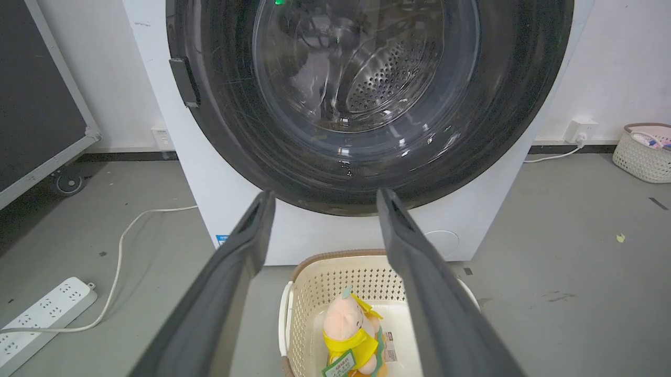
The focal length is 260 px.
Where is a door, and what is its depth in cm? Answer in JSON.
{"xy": [325, 195], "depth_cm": 43.1}
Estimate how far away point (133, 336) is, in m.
0.520
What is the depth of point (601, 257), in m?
0.648
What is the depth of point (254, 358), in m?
0.486
